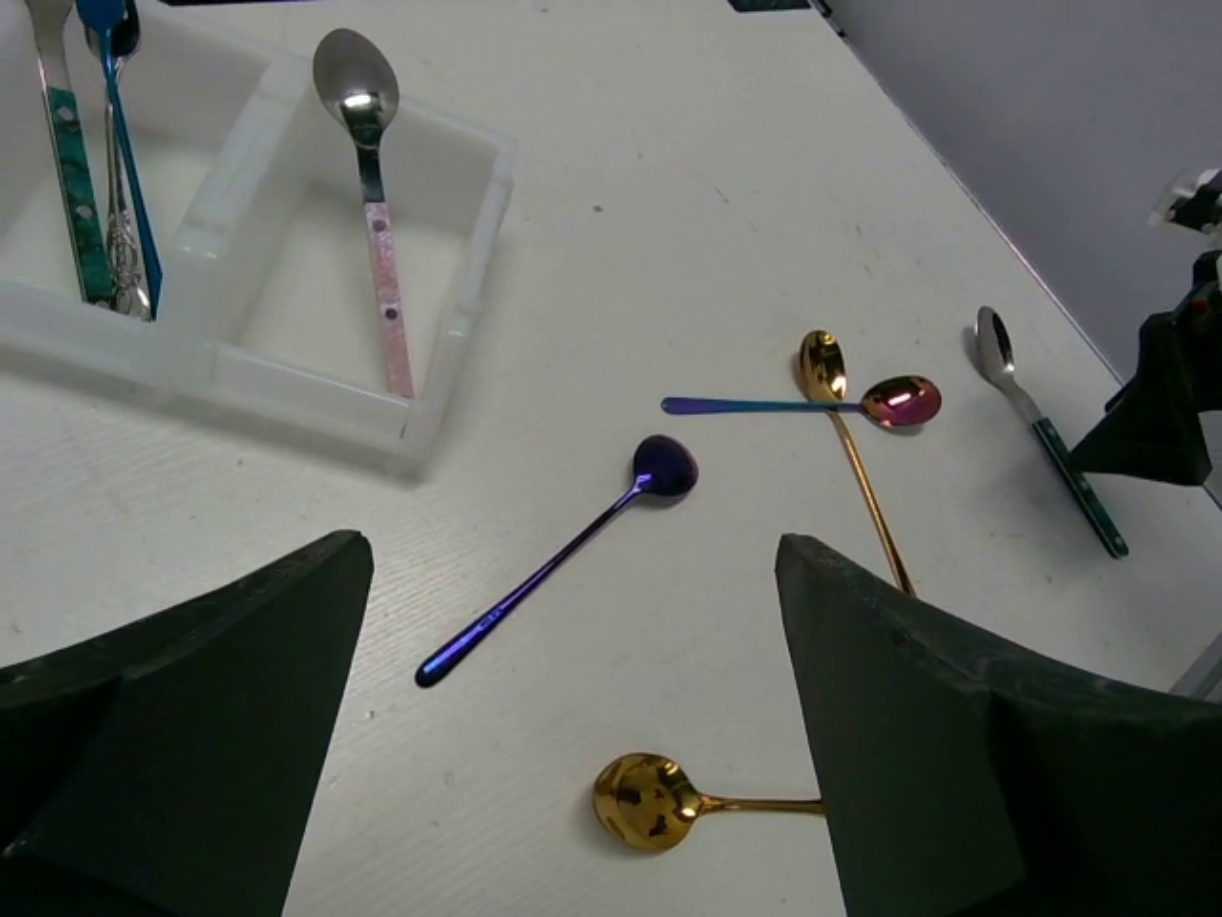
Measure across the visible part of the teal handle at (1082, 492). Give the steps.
True size ~ 11.6 cm
Edge pixels: (1037, 420), (1122, 556)
Apparent size = sqrt((1122 - 1037)**2 + (556 - 420)**2) = 160 px
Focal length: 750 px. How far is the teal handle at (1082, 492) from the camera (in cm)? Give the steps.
Depth = focal length * true size / apparent size = 750 * 11.6 / 160 = 54.4 cm
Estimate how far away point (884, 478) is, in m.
0.506
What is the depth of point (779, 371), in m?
0.515
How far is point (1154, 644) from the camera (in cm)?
52.5
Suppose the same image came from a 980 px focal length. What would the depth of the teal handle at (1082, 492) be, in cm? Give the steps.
Depth = focal length * true size / apparent size = 980 * 11.6 / 160 = 71.0 cm
